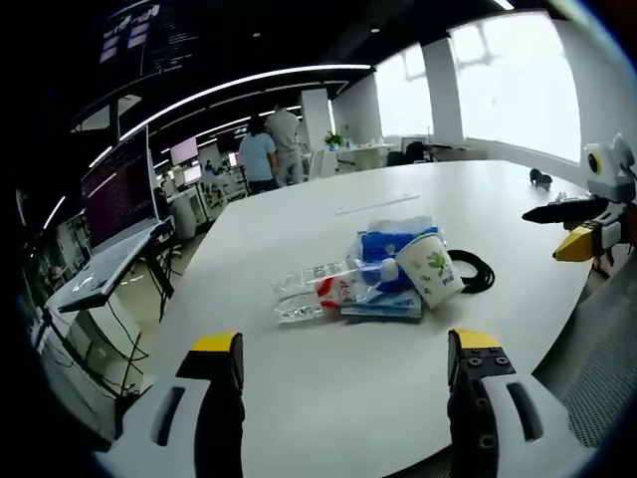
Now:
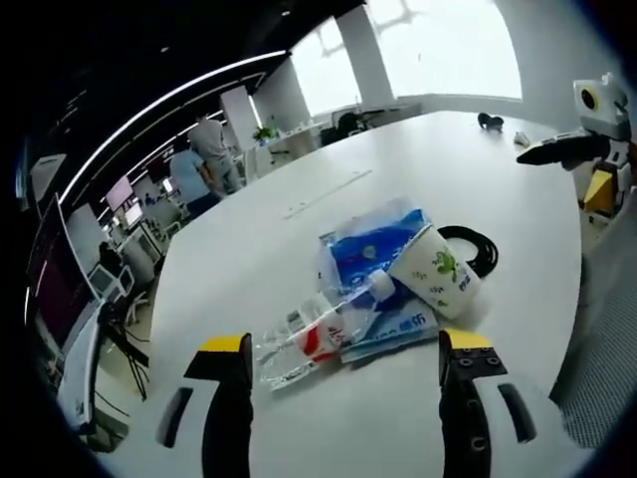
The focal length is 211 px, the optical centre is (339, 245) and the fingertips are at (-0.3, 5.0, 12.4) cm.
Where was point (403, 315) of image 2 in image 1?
[399, 298]
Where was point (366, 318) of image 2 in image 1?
[370, 288]
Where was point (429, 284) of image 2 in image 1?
[421, 273]
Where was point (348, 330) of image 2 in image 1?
[354, 292]
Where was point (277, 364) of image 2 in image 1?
[292, 303]
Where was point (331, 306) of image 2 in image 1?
[348, 269]
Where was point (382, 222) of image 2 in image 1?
[407, 230]
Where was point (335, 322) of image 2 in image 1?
[347, 279]
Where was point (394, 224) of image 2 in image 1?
[415, 233]
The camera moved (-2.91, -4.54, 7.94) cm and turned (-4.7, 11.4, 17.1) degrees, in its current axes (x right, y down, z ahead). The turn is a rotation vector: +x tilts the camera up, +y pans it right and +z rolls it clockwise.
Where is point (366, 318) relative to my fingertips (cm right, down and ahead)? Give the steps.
Match in image 1: (370, 288)
Lens distortion: small
Without the rotation = (370, 288) rotated by (4.7, -11.4, -17.1) degrees = (337, 265)
Shift in y = 265 - 318 = -53 px
Pixels from centre = 265 - 245 = 20 px
Depth = (focal length × move down - pixels from centre × move ahead) / shift = (211 × (-4.54) - 20 × 7.94) / (-53) = (-957.94 - 158.8) / (-53) = -1116.74 / (-53) = 21.1 cm
Right of the camera ≈ 2.9 cm
Down from the camera ≈ 7.7 cm
Offset = (right, down, depth) - fingertips = (2.9, 7.7, 21.1) - (-0.3, 5.0, 12.4) = (3.2, 2.7, 8.7) cm
Between the fingers? no
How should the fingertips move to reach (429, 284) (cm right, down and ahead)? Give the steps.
Match in image 1: (421, 273)
Lens distortion: small
Without the rotation = (421, 273) rotated by (4.7, -11.4, -17.1) degrees = (378, 237)
Shift in x = 378 - 429 = -51 px
Pixels from centre = 378 - 339 = 39 px
Depth = (focal length × move right - pixels from centre × move ahead) / shift = (211 × (-2.91) - 39 × 7.94) / (-51) = (-614.01 - 309.66) / (-51) = -923.67 / (-51) = 18.1 cm
Right of the camera ≈ 8.3 cm
Down from the camera ≈ 3.6 cm
Offset = (right, down, depth) - fingertips = (8.3, 3.6, 18.1) - (-0.3, 5.0, 12.4) = (8.6, -1.4, 5.7) cm
Between the fingers? no
